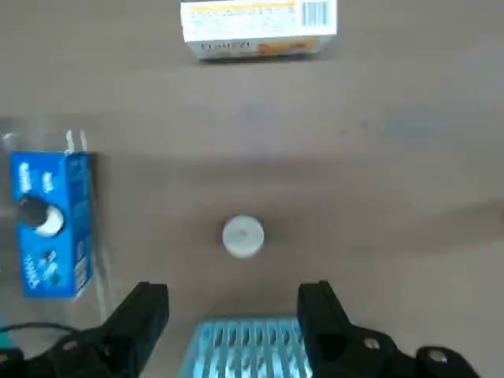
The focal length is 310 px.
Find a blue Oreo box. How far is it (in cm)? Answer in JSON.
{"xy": [51, 181], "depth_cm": 34.2}
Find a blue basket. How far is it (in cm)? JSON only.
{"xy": [261, 346], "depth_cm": 40.8}
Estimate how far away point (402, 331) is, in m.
0.492
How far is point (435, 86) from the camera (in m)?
0.411
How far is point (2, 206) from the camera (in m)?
0.429
